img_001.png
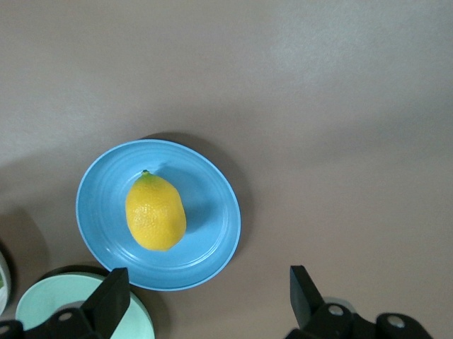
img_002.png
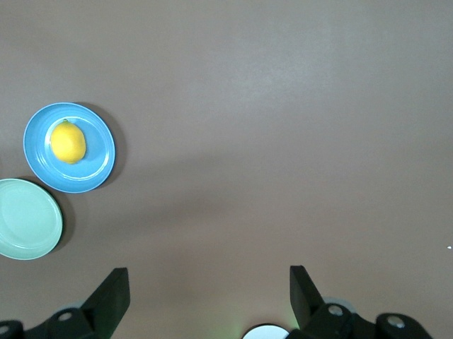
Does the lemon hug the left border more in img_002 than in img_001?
yes

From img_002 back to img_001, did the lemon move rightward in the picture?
yes

